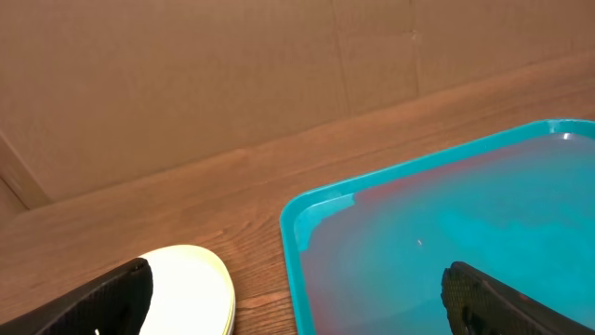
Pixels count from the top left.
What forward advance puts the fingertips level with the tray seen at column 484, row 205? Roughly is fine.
8 in
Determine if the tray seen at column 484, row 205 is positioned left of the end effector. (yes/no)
No
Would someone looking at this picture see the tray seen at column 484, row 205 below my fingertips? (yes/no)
No
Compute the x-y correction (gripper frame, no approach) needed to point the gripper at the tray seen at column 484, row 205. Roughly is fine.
Right by 8 in, down by 4 in
